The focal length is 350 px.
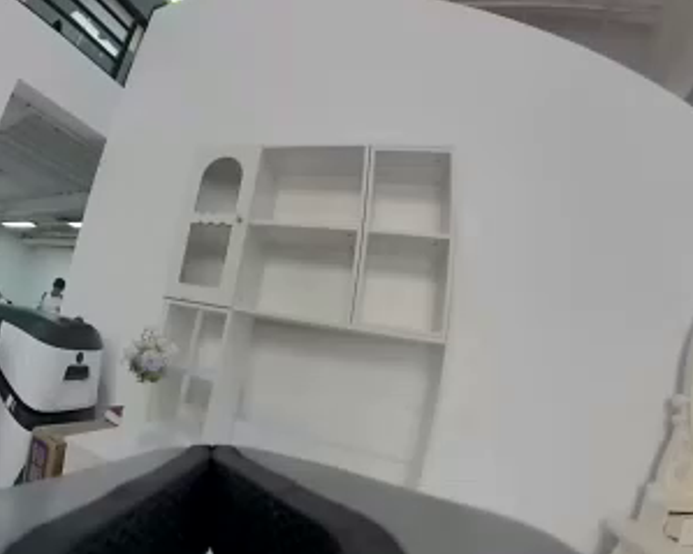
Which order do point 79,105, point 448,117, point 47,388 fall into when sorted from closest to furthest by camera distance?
1. point 47,388
2. point 448,117
3. point 79,105

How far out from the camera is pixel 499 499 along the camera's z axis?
114.2 centimetres

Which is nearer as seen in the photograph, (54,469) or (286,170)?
(54,469)

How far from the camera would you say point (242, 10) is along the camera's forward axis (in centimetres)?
193.5

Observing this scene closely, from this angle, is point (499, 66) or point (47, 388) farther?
point (499, 66)

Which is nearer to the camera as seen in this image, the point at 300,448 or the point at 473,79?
the point at 300,448

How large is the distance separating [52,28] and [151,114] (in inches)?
35.02

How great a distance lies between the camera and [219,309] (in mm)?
1145

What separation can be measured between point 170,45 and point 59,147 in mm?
1380

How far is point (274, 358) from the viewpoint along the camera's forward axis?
1377 millimetres

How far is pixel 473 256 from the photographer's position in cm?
134.6

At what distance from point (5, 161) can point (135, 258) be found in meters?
2.775

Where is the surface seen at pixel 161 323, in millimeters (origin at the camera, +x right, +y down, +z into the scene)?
(-671, 176, 1153)

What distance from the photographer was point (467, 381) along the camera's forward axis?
1251mm

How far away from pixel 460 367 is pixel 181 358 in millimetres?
1059

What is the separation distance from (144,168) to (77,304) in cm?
93.6

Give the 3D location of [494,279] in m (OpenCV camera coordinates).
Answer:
(0.539, 0.008, 1.317)

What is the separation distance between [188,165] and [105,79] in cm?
114.5

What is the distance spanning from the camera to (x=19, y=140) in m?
2.047

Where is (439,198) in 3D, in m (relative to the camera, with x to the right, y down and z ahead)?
(0.369, -0.302, 1.417)

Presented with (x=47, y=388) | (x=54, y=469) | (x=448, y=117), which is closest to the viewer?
(x=54, y=469)

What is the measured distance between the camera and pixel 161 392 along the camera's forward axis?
3.806 ft

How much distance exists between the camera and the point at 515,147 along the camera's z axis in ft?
4.662
